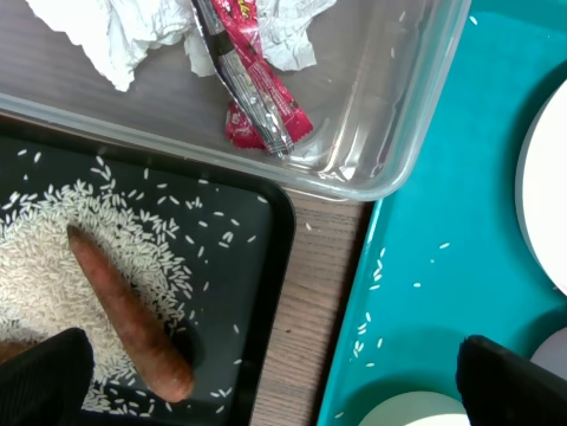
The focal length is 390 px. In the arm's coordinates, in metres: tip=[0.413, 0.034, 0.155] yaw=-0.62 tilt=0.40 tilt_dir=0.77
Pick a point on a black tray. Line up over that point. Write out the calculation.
Black tray: pixel (278, 256)
Spot straight below the gripper: (257, 249)
Error right in the picture ≈ 0.013 m
Error up in the picture ≈ -0.004 m
Picture right, in the arm's axes = (cos(yaw), sin(yaw)) = (cos(-0.62), sin(-0.62)) = (0.814, -0.581)
Picture up, in the arm's axes = (-sin(yaw), cos(yaw)) = (0.581, 0.814)
Move = error right * picture right + error up * picture up = 0.013 * (0.814, -0.581) + (-0.004) * (0.581, 0.814) = (0.008, -0.011) m
Target = tip + move = (0.413, 0.034) + (0.008, -0.011) = (0.421, 0.023) m
Length of the move = sqrt(0.008^2 + (-0.011)^2) = 0.014 m
Lined up before the move (within 0.02 m)? 0.014 < 0.02, so yes
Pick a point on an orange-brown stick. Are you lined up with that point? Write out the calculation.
Orange-brown stick: pixel (128, 314)
Spot straight below the gripper: (257, 249)
Error right in the picture ≈ -0.078 m
Error up in the picture ≈ -0.036 m
Picture right, in the arm's axes = (cos(yaw), sin(yaw)) = (cos(-0.62), sin(-0.62)) = (0.814, -0.581)
Picture up, in the arm's axes = (-sin(yaw), cos(yaw)) = (0.581, 0.814)
Move = error right * picture right + error up * picture up = -0.078 * (0.814, -0.581) + (-0.036) * (0.581, 0.814) = (-0.084, 0.016) m
Target = tip + move = (0.413, 0.034) + (-0.084, 0.016) = (0.329, 0.050) m
Length of the move = sqrt((-0.084)^2 + 0.016^2) = 0.086 m
Lined up (within 0.02 m)? 0.086 >= 0.02, so no
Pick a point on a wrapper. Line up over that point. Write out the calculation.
Wrapper: pixel (251, 82)
Spot straight below the gripper: (257, 249)
Error right in the picture ≈ -0.006 m
Error up in the picture ≈ 0.094 m
Picture right, in the arm's axes = (cos(yaw), sin(yaw)) = (cos(-0.62), sin(-0.62)) = (0.814, -0.581)
Picture up, in the arm's axes = (-sin(yaw), cos(yaw)) = (0.581, 0.814)
Move = error right * picture right + error up * picture up = -0.006 * (0.814, -0.581) + 0.094 * (0.581, 0.814) = (0.050, 0.080) m
Target = tip + move = (0.413, 0.034) + (0.050, 0.080) = (0.463, 0.114) m
Length of the move = sqrt(0.050^2 + 0.080^2) = 0.094 m
Lined up before the move (within 0.02 m)? 0.094 >= 0.02, so no
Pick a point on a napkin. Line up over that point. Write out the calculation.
Napkin: pixel (128, 28)
Spot straight below the gripper: (257, 249)
Error right in the picture ≈ -0.068 m
Error up in the picture ≈ 0.120 m
Picture right, in the arm's axes = (cos(yaw), sin(yaw)) = (cos(-0.62), sin(-0.62)) = (0.814, -0.581)
Picture up, in the arm's axes = (-sin(yaw), cos(yaw)) = (0.581, 0.814)
Move = error right * picture right + error up * picture up = -0.068 * (0.814, -0.581) + 0.120 * (0.581, 0.814) = (0.014, 0.137) m
Target = tip + move = (0.413, 0.034) + (0.014, 0.137) = (0.427, 0.171) m
Length of the move = sqrt(0.014^2 + 0.137^2) = 0.138 m
Lined up before the move (within 0.02 m)? 0.138 >= 0.02, so no
